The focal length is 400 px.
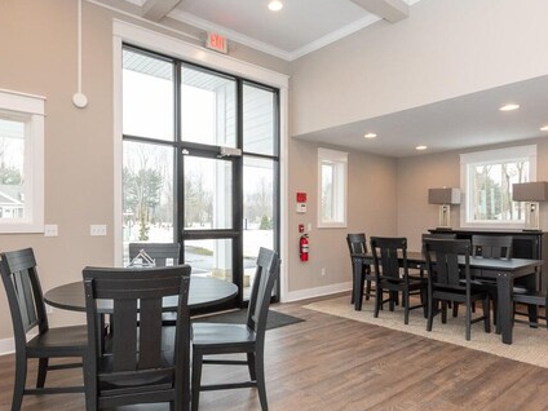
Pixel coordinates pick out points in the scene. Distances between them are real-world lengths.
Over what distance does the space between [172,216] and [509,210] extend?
5250 mm

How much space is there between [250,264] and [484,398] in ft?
10.9

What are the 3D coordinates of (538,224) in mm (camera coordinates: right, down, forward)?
(3936, 292, 6082)

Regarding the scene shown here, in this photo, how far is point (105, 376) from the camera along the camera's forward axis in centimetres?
172

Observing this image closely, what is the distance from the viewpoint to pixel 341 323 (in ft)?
15.0

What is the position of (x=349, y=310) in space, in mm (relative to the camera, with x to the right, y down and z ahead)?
(985, 1390, 5186)

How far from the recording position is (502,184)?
21.5 feet

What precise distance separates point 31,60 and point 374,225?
19.1 feet

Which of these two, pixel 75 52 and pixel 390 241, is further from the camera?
pixel 390 241

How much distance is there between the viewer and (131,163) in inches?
172

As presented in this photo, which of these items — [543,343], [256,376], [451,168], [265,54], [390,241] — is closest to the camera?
[256,376]

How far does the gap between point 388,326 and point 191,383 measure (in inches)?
110

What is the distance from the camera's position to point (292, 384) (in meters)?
2.85

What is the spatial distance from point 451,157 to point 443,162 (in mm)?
159

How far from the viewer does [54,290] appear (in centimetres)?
253

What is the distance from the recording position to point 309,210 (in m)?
6.22

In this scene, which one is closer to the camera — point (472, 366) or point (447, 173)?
point (472, 366)

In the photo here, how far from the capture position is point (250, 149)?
18.1 ft

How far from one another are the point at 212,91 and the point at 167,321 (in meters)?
3.42

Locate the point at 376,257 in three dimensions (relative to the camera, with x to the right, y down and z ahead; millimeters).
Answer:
(1252, 650, 4887)

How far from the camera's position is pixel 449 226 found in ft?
23.1

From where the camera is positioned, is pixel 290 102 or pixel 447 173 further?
pixel 447 173

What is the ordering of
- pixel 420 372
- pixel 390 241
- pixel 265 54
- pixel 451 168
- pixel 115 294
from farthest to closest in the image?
pixel 451 168
pixel 265 54
pixel 390 241
pixel 420 372
pixel 115 294
